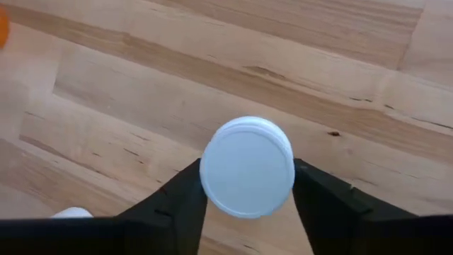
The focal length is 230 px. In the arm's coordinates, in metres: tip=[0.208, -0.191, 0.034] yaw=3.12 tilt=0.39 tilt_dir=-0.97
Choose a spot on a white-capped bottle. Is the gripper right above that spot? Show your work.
White-capped bottle: pixel (247, 166)
Spot straight below the gripper: (253, 166)
Gap right in the picture ≈ 0.002 m
Gap up in the picture ≈ 0.006 m
Picture right, in the arm's axes = (cos(yaw), sin(yaw)) = (cos(3.12), sin(3.12)) = (-1.000, 0.022)
Picture up, in the arm's axes = (-sin(yaw), cos(yaw)) = (-0.022, -1.000)
Move = gap right · picture right + gap up · picture up = 0.002 · (-1.000, 0.022) + 0.006 · (-0.022, -1.000) = (-0.002, -0.006) m
Goal = tip + move = (0.208, -0.191) + (-0.002, -0.006) = (0.206, -0.197) m
Distance to move = √((-0.002)² + (-0.006)²) = 0.006 m
Lined up (within 0.02 m)? 0.006 < 0.02, so yes
